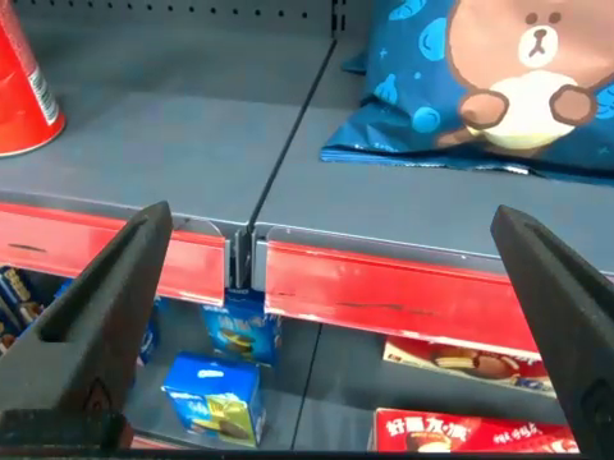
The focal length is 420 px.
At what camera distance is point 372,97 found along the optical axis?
25.0 cm

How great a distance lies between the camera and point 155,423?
528 millimetres

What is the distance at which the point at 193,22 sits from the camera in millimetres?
460

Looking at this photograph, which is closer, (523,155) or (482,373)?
(523,155)

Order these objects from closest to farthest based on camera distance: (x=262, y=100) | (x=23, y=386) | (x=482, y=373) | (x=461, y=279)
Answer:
(x=23, y=386) → (x=461, y=279) → (x=262, y=100) → (x=482, y=373)

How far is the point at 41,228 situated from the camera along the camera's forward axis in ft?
0.80

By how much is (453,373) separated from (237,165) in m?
0.47

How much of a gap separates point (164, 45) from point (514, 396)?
1.992 feet

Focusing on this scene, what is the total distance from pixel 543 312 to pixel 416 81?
6.29 inches

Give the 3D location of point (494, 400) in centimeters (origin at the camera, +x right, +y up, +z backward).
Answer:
(25.1, -22.9, -55.8)

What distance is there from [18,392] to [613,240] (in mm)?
241

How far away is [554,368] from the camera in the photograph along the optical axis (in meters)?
0.09

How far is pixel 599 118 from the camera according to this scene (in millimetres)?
205

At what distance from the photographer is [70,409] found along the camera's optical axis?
6.5cm

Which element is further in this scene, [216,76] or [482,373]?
[482,373]

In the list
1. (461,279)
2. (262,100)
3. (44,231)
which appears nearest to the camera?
(461,279)

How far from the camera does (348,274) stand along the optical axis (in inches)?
8.26

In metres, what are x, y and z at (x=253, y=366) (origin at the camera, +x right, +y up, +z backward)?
(-0.060, -0.153, -0.471)

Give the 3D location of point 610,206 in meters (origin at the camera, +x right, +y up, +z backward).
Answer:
(0.163, 0.013, -0.224)

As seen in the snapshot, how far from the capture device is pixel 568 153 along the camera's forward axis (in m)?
0.22

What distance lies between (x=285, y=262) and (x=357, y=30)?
30.1 cm

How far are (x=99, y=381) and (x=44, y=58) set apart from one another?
434 mm

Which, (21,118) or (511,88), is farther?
(21,118)
